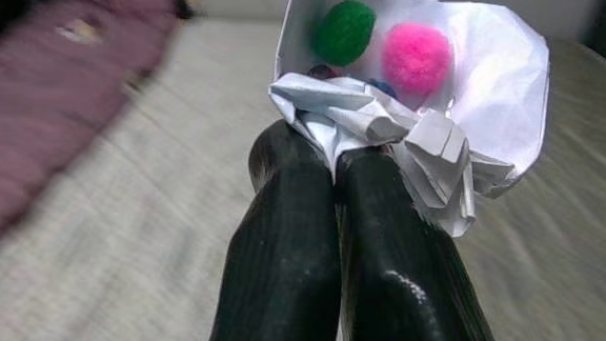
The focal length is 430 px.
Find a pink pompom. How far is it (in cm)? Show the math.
Location: (417, 56)
Endpoints: (382, 48), (449, 71)
Span in pixels = √((449 − 382)² + (71 − 48)²) = 71 px
Actual span ≈ 2.2 cm
Distance = focal length × actual span / span in pixels = 430 × 2.2 / 71 = 13.3 cm
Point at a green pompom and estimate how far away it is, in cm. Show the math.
Location: (343, 31)
Endpoints: (326, 14), (363, 52)
Span in pixels = √((363 − 326)² + (52 − 14)²) = 53 px
Actual span ≈ 1.6 cm
Distance = focal length × actual span / span in pixels = 430 × 1.6 / 53 = 13.0 cm
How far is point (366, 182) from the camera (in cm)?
7.3
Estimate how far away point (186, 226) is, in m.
0.622
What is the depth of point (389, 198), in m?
0.069
